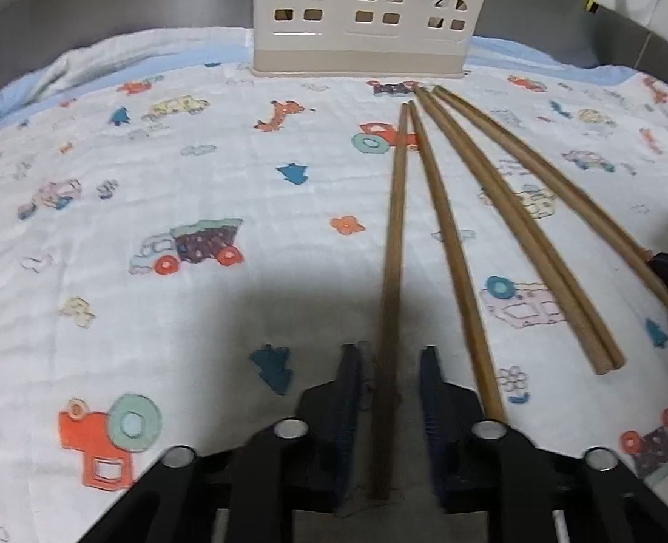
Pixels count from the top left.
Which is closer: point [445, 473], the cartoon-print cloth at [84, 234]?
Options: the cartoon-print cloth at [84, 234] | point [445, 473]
point [445, 473]

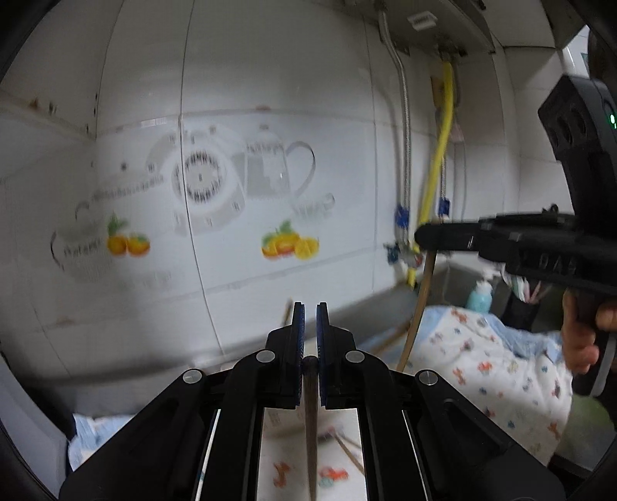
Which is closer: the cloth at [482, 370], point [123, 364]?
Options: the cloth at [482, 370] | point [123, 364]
point [123, 364]

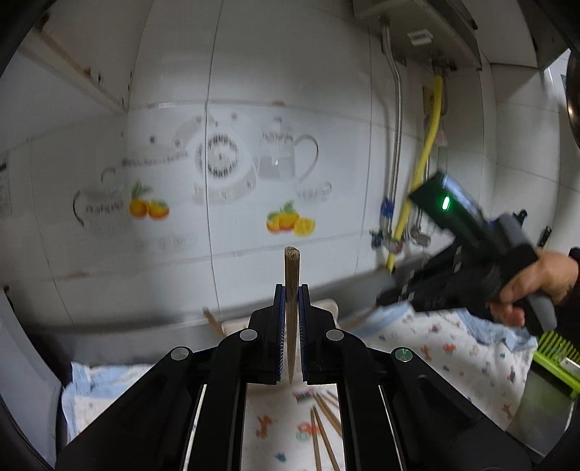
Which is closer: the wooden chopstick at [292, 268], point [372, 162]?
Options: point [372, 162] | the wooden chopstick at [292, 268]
the wooden chopstick at [292, 268]

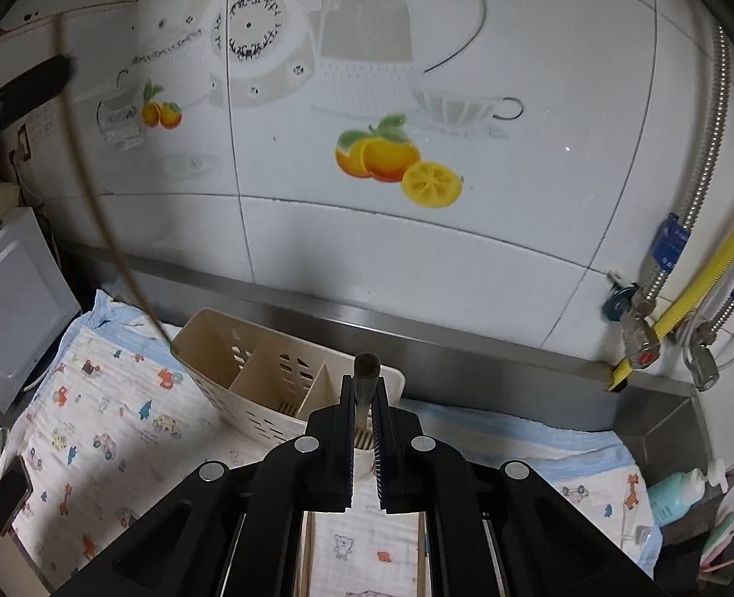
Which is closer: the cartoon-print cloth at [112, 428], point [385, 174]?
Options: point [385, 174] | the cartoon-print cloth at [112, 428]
point [385, 174]

